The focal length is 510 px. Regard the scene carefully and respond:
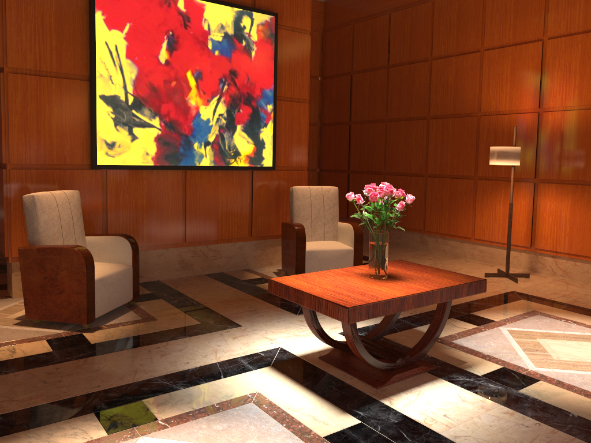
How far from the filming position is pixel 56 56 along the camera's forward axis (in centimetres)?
446

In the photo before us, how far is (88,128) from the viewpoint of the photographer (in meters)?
4.66

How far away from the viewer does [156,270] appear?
5183 mm

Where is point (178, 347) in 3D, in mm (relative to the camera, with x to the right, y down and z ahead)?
(-777, 970, 3384)

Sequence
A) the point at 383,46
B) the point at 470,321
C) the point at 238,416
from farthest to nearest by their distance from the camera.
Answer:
1. the point at 383,46
2. the point at 470,321
3. the point at 238,416

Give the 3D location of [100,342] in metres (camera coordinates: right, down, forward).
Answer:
(-1.32, 0.95, 3.45)

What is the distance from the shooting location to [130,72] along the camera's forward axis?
4775mm

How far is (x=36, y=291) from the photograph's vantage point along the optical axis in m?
3.73

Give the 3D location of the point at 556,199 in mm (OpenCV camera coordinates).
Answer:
(2901, -13, 5694)

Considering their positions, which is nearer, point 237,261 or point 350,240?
point 350,240

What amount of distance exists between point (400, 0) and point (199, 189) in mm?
4337

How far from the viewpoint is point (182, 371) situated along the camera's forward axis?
9.88 ft

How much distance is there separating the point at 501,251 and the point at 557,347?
2.90 meters

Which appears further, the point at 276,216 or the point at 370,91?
the point at 370,91

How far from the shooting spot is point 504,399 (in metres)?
2.74

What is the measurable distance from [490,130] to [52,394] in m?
5.51

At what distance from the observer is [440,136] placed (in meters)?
6.93

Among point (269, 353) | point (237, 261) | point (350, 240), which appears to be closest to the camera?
point (269, 353)

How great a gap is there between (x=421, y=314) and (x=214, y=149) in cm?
264

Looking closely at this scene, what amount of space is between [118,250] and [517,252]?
455cm

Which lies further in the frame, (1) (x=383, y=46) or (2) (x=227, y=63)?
(1) (x=383, y=46)

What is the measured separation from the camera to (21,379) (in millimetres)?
2860

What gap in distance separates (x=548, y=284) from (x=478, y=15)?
338 centimetres
